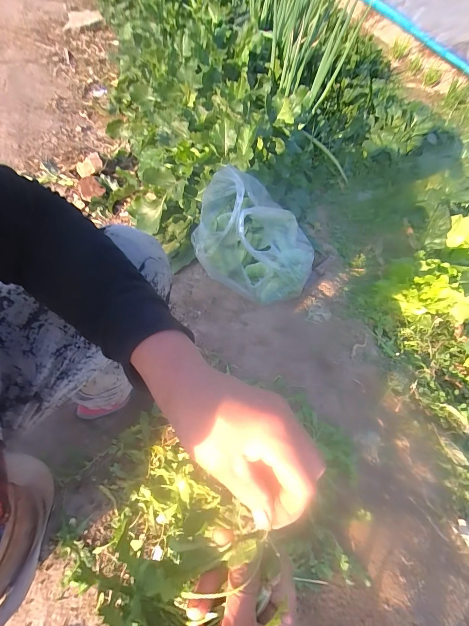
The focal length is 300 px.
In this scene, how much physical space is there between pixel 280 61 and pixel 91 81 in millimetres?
852

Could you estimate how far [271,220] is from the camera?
0.70 meters

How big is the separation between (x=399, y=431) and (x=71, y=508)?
709 millimetres

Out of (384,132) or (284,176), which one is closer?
(284,176)

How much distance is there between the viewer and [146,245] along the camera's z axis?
0.37 m

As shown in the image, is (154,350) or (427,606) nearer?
(154,350)

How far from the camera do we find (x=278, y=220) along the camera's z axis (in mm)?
736

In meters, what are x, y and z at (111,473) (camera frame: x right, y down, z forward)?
(-0.250, 0.327, 0.620)

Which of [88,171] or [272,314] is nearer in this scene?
[272,314]

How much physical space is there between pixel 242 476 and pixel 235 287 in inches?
23.17

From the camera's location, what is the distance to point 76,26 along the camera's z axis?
1.61m

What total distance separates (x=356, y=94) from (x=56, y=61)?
140.5cm

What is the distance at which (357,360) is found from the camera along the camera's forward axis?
2.583 ft

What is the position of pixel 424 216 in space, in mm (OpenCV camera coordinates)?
(737, -374, 1175)

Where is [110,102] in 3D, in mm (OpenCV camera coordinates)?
(-533, -910, 1312)

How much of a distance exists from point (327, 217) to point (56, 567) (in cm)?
117.3

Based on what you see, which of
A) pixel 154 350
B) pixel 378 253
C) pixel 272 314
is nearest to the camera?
pixel 154 350

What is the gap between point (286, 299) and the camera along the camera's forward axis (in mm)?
792

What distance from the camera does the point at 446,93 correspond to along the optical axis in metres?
1.80

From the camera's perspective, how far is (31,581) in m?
0.49

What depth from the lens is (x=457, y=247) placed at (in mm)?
1041

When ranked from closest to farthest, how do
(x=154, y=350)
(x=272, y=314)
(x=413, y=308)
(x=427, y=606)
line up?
(x=154, y=350) → (x=427, y=606) → (x=272, y=314) → (x=413, y=308)

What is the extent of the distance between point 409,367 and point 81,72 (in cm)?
183.3
